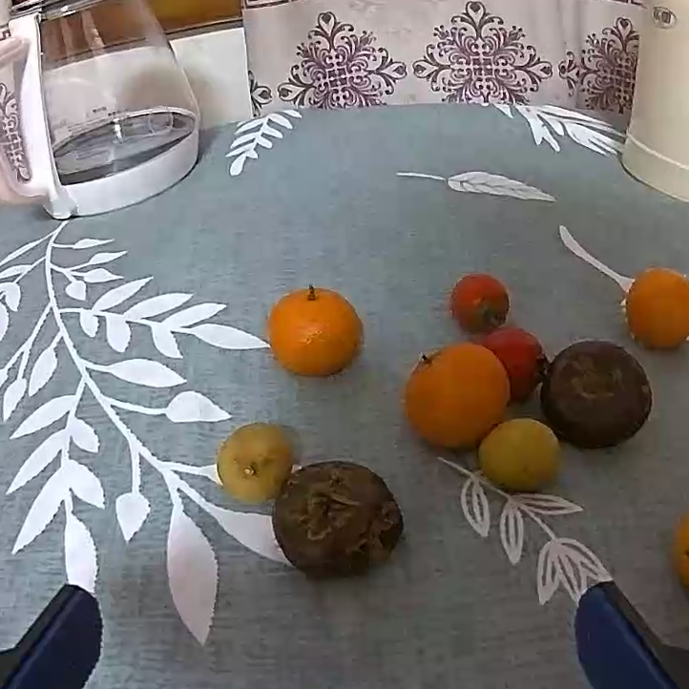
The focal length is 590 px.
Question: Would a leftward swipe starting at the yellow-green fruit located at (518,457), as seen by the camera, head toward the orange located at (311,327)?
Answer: yes

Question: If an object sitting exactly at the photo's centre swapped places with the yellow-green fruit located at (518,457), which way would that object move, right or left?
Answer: right

